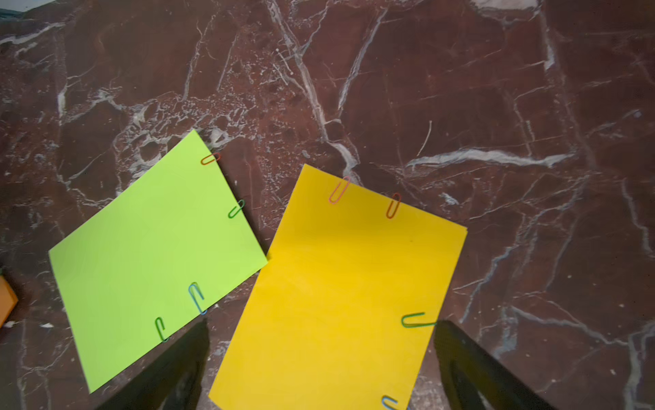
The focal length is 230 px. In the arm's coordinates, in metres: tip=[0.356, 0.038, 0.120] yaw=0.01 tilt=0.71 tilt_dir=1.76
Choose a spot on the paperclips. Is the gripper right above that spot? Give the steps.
Paperclips: at (210, 158)
Going straight down, the gripper lands at: (341, 295)
Offset right in the image ≈ -0.137 m
Offset up in the image ≈ 0.122 m
Image right, in the arm's axes = (cos(yaw), sin(yaw)) = (cos(0.01), sin(0.01)) = (1.000, 0.010)
Image up, in the arm's axes = (-sin(yaw), cos(yaw)) = (-0.010, 1.000)
Move = offset right × image right + offset up × image up = -0.137 × (1.000, 0.010) + 0.122 × (-0.010, 1.000) = (-0.138, 0.121) m
New position = tip + move = (0.356, 0.038) + (-0.138, 0.121) = (0.218, 0.159) m
Length of the move = √((-0.138)² + 0.121²) = 0.184 m
Lined up (within 0.02 m)? 0.184 ≥ 0.02, so no
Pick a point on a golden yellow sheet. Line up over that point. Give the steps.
Golden yellow sheet: at (336, 284)
Going straight down, the gripper lands at: (341, 295)
Offset right in the image ≈ -0.005 m
Offset up in the image ≈ 0.008 m
Image right, in the arm's axes = (cos(yaw), sin(yaw)) = (cos(0.01), sin(0.01)) = (1.000, 0.010)
Image up, in the arm's axes = (-sin(yaw), cos(yaw)) = (-0.010, 1.000)
Move = offset right × image right + offset up × image up = -0.005 × (1.000, 0.010) + 0.008 × (-0.010, 1.000) = (-0.005, 0.008) m
New position = tip + move = (0.356, 0.038) + (-0.005, 0.008) = (0.351, 0.046) m
Length of the move = √((-0.005)² + 0.008²) = 0.009 m
Already lined up (within 0.02 m)? 0.009 < 0.02, so yes
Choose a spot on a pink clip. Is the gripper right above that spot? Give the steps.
Pink clip: at (339, 190)
Going straight down, the gripper lands at: (341, 295)
Offset right in the image ≈ -0.001 m
Offset up in the image ≈ 0.086 m
Image right, in the arm's axes = (cos(yaw), sin(yaw)) = (cos(0.01), sin(0.01)) = (1.000, 0.010)
Image up, in the arm's axes = (-sin(yaw), cos(yaw)) = (-0.010, 1.000)
Move = offset right × image right + offset up × image up = -0.001 × (1.000, 0.010) + 0.086 × (-0.010, 1.000) = (-0.002, 0.086) m
New position = tip + move = (0.356, 0.038) + (-0.002, 0.086) = (0.354, 0.124) m
Length of the move = √((-0.002)² + 0.086²) = 0.086 m
Lined up (within 0.02 m)? 0.086 ≥ 0.02, so no
